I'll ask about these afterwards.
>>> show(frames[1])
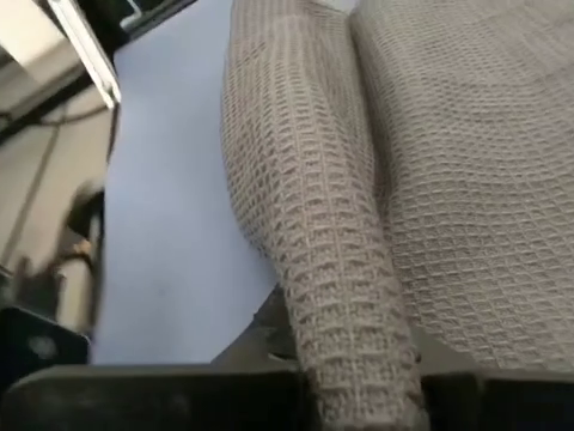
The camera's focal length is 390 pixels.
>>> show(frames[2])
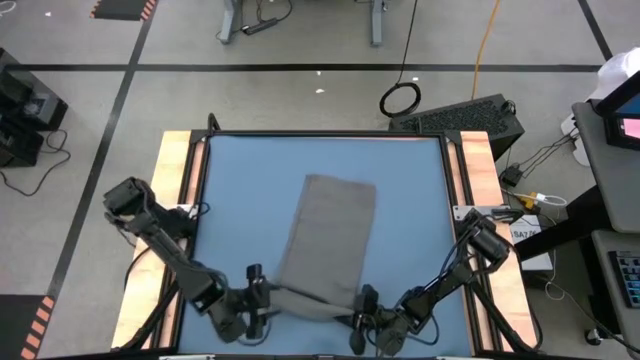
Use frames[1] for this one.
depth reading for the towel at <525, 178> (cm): 12.3
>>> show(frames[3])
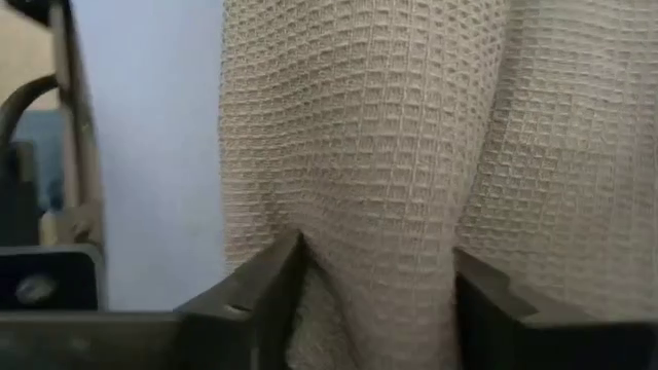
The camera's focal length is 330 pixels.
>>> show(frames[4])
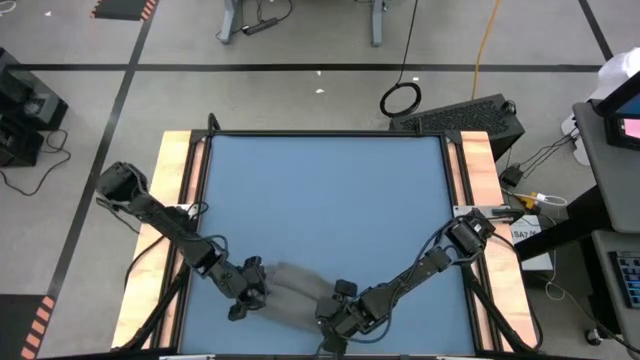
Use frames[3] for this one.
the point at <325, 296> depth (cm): 9.1
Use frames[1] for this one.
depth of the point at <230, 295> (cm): 14.6
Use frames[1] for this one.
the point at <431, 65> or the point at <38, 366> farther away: point at <431, 65>
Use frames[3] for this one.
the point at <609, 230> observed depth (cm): 9.3
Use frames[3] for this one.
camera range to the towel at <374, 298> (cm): 8.0
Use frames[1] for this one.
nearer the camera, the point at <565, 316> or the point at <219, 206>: point at <565, 316>
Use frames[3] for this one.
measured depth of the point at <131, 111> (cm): 13.3
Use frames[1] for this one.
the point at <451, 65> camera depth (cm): 16.5
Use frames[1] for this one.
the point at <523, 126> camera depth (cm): 13.6
